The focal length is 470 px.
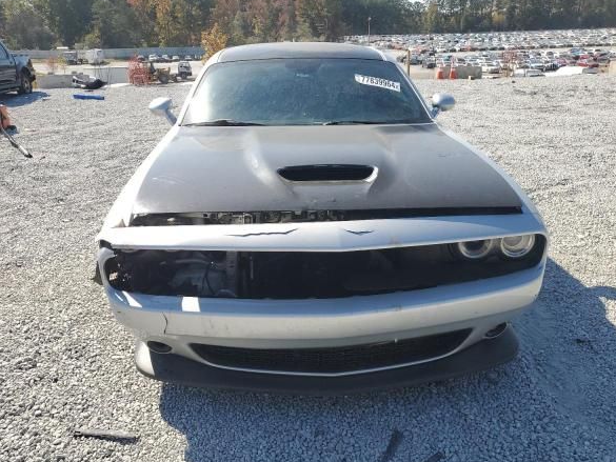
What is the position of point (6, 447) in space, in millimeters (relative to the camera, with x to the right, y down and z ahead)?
(-1256, 905, 1948)

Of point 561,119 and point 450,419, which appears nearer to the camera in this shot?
point 450,419

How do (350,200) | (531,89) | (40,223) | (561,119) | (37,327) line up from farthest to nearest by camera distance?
(531,89), (561,119), (40,223), (37,327), (350,200)

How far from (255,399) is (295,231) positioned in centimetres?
94

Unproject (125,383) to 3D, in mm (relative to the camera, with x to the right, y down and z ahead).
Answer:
(-903, 757, 2325)

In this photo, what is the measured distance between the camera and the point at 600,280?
331cm

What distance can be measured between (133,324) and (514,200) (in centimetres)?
167

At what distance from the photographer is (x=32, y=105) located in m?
12.2

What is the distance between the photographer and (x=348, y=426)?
2060 mm

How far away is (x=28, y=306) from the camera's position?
303 centimetres

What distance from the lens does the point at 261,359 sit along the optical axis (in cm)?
202

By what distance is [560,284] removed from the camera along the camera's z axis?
10.7ft

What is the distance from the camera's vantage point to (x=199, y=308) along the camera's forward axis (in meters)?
1.79

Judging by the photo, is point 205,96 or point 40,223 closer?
point 205,96

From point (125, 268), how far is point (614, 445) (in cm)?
213

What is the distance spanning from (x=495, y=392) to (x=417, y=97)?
6.71 ft

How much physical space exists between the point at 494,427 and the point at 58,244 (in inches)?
142

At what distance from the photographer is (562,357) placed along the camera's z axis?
8.23 ft

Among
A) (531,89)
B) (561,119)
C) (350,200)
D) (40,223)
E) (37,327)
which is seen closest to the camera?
(350,200)

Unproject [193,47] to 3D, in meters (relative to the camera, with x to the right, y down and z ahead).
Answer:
(-17.06, -27.22, 70.39)

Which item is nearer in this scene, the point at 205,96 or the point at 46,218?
the point at 205,96

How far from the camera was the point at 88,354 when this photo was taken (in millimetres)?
2541

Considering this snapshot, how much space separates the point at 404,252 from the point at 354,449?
0.85 m
